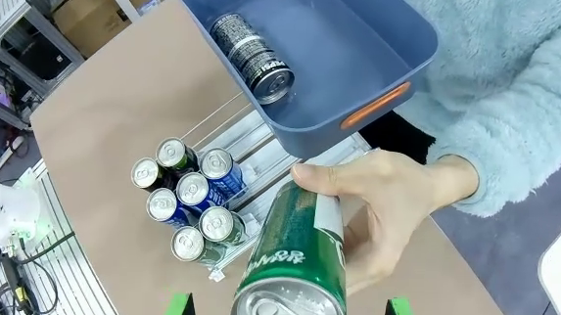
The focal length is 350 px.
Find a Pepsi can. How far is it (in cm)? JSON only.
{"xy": [219, 167], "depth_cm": 52.7}
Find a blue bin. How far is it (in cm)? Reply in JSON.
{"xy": [356, 46], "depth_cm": 40.1}
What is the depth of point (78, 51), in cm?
165.9
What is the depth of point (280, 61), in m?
0.345
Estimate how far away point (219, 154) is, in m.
0.532
